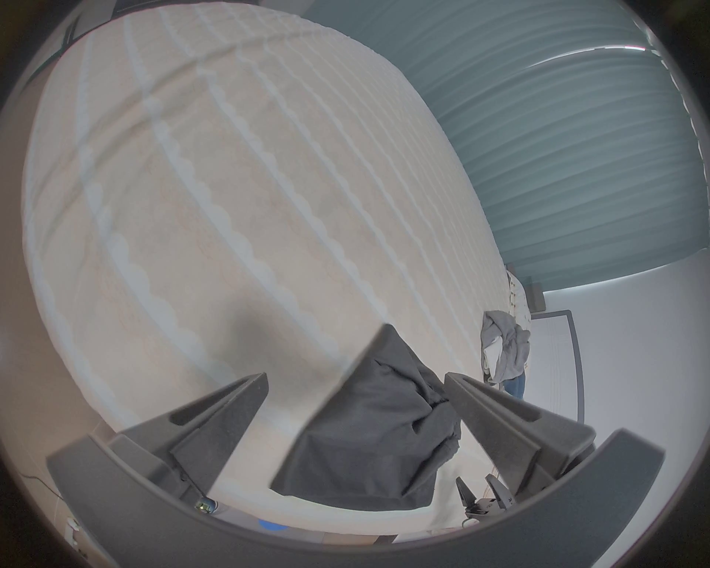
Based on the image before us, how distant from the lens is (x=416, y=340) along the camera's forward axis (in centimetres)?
26.8

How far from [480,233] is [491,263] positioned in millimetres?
163

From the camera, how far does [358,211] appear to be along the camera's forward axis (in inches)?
9.27

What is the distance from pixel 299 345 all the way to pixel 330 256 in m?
0.093

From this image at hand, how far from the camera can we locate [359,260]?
22.2 centimetres

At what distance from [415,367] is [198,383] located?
0.221 m

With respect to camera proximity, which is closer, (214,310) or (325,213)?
(214,310)

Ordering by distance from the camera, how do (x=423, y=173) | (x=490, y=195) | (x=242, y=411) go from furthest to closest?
(x=490, y=195)
(x=423, y=173)
(x=242, y=411)

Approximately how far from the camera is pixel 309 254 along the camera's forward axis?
181 millimetres

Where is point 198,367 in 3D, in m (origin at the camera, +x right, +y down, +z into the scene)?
(-0.107, 0.057, 0.103)

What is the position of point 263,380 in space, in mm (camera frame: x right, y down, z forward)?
(-47, 50, 88)

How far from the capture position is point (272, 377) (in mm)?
137

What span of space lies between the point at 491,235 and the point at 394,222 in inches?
42.13

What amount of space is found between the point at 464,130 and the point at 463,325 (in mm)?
1410

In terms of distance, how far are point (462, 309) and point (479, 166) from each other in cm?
131.6

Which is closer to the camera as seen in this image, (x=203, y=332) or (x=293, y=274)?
(x=203, y=332)

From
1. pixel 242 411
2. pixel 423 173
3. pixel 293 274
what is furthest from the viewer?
pixel 423 173

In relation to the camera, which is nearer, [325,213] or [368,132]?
[325,213]

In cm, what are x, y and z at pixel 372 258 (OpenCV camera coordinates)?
(2.3, -3.2, 23.6)

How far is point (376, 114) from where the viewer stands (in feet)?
1.093

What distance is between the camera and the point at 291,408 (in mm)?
140

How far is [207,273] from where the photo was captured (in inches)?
4.74

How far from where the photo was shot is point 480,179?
1.145 metres
